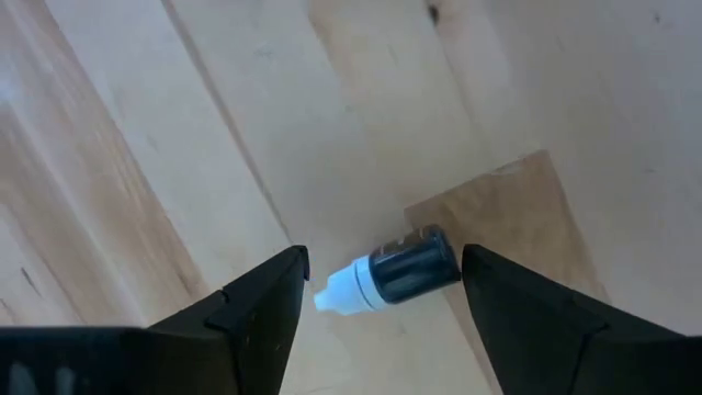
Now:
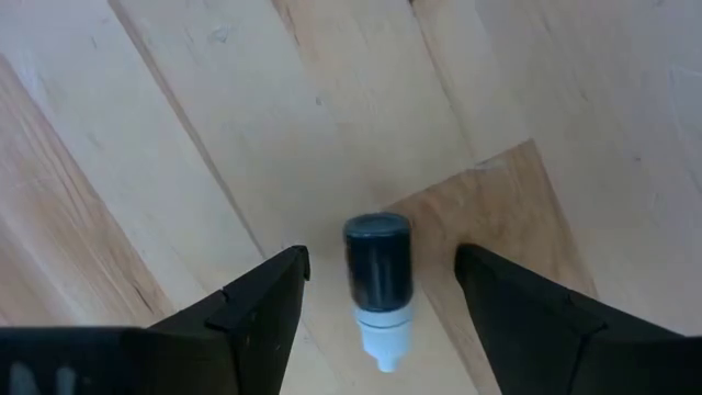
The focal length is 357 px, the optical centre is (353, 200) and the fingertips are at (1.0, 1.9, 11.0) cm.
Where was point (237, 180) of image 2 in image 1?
[278, 184]
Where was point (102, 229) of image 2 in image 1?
[153, 219]
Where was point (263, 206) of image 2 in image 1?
[299, 207]
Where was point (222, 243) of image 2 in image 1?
[258, 237]
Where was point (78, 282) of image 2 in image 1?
[130, 265]
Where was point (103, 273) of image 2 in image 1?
[151, 258]
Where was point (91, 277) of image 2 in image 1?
[141, 260]
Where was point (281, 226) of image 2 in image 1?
[314, 223]
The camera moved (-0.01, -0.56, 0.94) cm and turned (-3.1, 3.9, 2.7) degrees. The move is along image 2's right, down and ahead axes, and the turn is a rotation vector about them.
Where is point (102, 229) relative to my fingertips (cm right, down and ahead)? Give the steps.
Same point in image 1: (153, 219)
Lens distortion: small
Without the rotation = (153, 219) rotated by (3.1, -3.9, -2.7) degrees = (121, 210)
Disparity in x = 121 - 102 = 19 px
Pixels from centre = 121 - 353 = -232 px
Depth = (focal length * move right - pixels from centre * move ahead) / disparity = (357 * (-0.01) - (-232) * 0.94) / 19 = (-3.57 - (-218.08)) / 19 = 214.51 / 19 = 11.3 cm
Right of the camera: about -8.1 cm
Down from the camera: about 0.9 cm
Offset = (right, down, depth) - fingertips = (-8.1, 0.9, 11.3) - (1.0, 1.9, 11.0) = (-9.1, -1.0, 0.3) cm
Between the fingers? no
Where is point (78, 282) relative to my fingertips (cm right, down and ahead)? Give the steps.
Same point in image 1: (130, 265)
Lens distortion: small
Without the rotation = (130, 265) rotated by (3.1, -3.9, -2.7) degrees = (100, 259)
Disparity in y = 259 - 282 = -23 px
Pixels from centre = 259 - 200 = 59 px
Depth = (focal length * move down - pixels from centre * move ahead) / disparity = (357 * (-0.56) - 59 * 0.94) / (-23) = (-199.92 - 55.46) / (-23) = -255.38 / (-23) = 11.1 cm
Right of the camera: about -8.7 cm
Down from the camera: about 2.6 cm
Offset = (right, down, depth) - fingertips = (-8.7, 2.6, 11.1) - (1.0, 1.9, 11.0) = (-9.7, 0.7, 0.1) cm
Between the fingers? no
